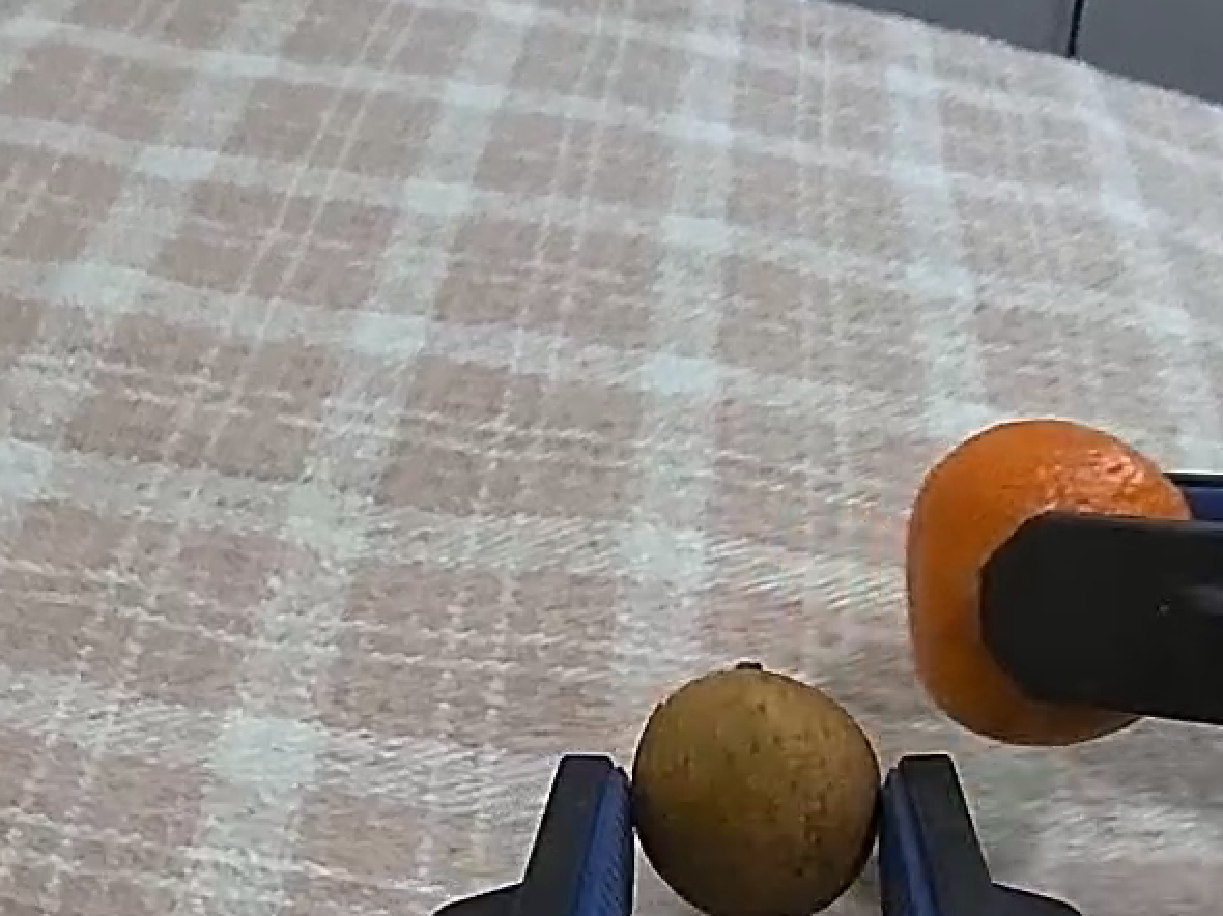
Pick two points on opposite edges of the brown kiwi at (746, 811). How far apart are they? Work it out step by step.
Actual span ≈ 2.4 cm
Edges: (702, 911), (803, 684)
Apparent span = √((803 - 702)² + (911 - 684)²) = 248 px
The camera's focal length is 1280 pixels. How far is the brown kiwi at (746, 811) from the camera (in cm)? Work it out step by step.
Distance = focal length · actual span / apparent span = 1280 · 2.4 / 248 = 12.4 cm
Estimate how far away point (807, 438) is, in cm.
20.6
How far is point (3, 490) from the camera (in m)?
0.158
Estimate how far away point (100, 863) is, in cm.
12.7
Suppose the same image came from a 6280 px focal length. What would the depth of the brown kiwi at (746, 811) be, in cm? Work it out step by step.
Distance = focal length · actual span / apparent span = 6280 · 2.4 / 248 = 60.8 cm
